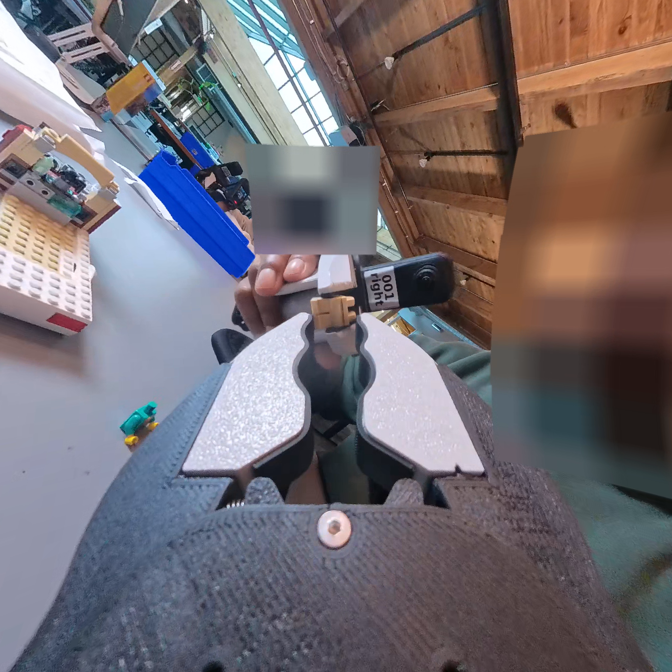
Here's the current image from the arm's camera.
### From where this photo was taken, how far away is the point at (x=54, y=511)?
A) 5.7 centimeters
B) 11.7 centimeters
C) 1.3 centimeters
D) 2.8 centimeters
B) 11.7 centimeters

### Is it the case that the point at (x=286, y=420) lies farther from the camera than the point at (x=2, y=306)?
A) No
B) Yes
A) No

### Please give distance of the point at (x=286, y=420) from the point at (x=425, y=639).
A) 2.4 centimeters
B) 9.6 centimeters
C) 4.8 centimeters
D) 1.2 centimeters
C) 4.8 centimeters

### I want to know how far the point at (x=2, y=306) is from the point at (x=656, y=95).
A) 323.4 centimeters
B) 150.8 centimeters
A) 323.4 centimeters

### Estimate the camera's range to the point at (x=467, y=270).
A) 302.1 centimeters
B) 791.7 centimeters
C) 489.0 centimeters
C) 489.0 centimeters

